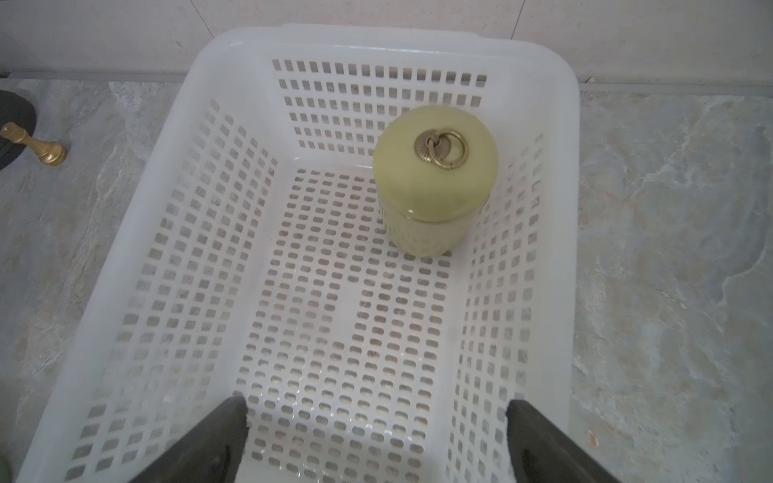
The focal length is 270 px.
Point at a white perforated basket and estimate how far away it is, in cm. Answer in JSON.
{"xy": [259, 294], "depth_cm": 27.0}
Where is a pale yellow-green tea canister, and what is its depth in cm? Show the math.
Position in the image: (436, 158)
Edges: (377, 192), (497, 166)
Apparent span = √((497 − 377)² + (192 − 166)²) = 123 px
Physical span ≈ 7.6 cm
Depth = focal length × physical span / apparent span = 270 × 7.6 / 123 = 16.7 cm
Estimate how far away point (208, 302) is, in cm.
22.1
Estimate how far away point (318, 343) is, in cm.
25.0
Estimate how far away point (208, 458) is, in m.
0.067
